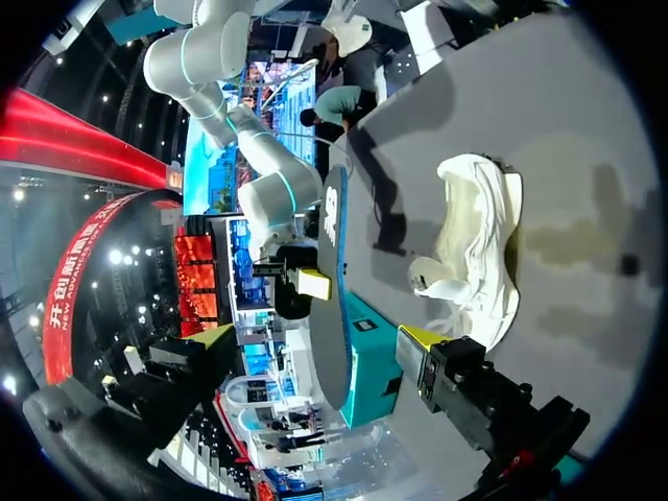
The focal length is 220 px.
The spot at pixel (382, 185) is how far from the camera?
About 57.0 cm from the camera.
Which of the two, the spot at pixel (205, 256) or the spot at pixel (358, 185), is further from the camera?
That would be the spot at pixel (205, 256).
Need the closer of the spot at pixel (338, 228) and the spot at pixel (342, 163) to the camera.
Going with the spot at pixel (338, 228).
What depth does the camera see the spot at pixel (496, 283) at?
It's 20.5 cm away.
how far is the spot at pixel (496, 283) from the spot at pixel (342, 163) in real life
About 73.3 cm, straight-line.
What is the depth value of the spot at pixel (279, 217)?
The camera is 42.8 cm from the spot at pixel (279, 217).
